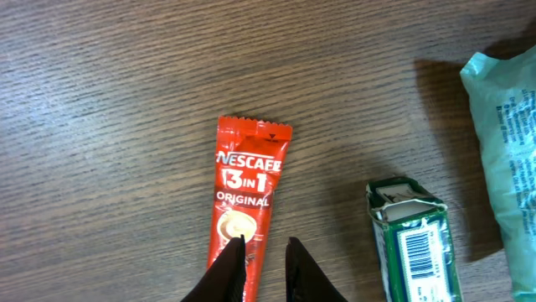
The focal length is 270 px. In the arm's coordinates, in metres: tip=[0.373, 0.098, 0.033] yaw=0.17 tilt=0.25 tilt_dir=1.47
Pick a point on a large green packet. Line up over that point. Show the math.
Large green packet: pixel (499, 80)
Spot straight below the gripper: (260, 210)
Error right in the image: about 0.097 m
Error up in the image: about 0.061 m
Image right, in the arm's axes = (cos(yaw), sin(yaw)) = (cos(0.17), sin(0.17)) = (0.986, 0.169)
Image up, in the arm's axes = (-sin(yaw), cos(yaw)) = (-0.169, 0.986)
Move = error right * image right + error up * image up = 0.097 * (0.986, 0.169) + 0.061 * (-0.169, 0.986) = (0.085, 0.077) m
Target = tip + move = (0.373, 0.098) + (0.085, 0.077) = (0.458, 0.175) m
Distance to move = sqrt(0.085^2 + 0.077^2) = 0.115 m
Already lined up (within 0.02 m)? 0.115 >= 0.02, so no
